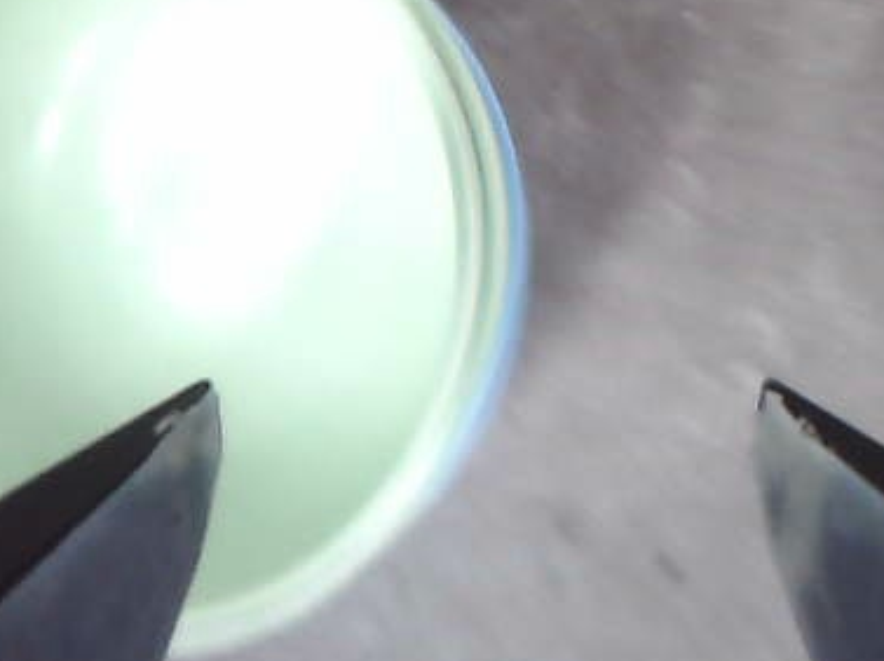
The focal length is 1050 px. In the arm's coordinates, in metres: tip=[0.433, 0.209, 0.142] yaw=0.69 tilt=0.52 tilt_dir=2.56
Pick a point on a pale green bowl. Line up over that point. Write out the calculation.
Pale green bowl: pixel (134, 132)
Where the gripper would land: (567, 376)
Offset right in the image ≈ -0.097 m
Offset up in the image ≈ 0.055 m
Image right, in the arm's axes = (cos(yaw), sin(yaw)) = (cos(0.69), sin(0.69)) = (0.771, 0.637)
Image up, in the arm's axes = (-sin(yaw), cos(yaw)) = (-0.637, 0.771)
Move = offset right × image right + offset up × image up = -0.097 × (0.771, 0.637) + 0.055 × (-0.637, 0.771) = (-0.110, -0.019) m
Target = tip + move = (0.433, 0.209) + (-0.110, -0.019) = (0.323, 0.190) m
Length of the move = √((-0.110)² + (-0.019)²) = 0.112 m
Already lined up (within 0.02 m)? 0.112 ≥ 0.02, so no
